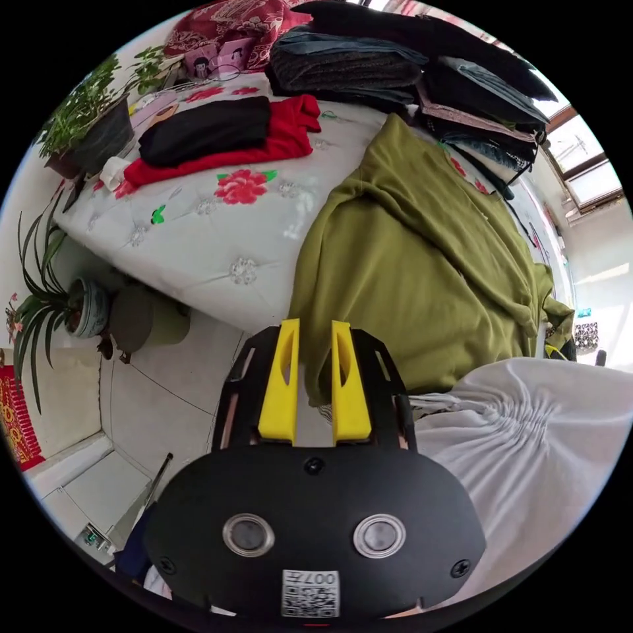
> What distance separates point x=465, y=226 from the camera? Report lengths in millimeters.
261 millimeters
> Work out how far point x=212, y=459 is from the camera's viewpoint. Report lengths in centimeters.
4.4 centimeters
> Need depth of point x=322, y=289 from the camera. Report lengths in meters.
0.199 meters
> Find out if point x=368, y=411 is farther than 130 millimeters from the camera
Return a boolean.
false
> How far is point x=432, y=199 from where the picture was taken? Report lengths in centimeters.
25.2 centimeters
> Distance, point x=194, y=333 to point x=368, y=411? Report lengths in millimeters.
1111 millimeters
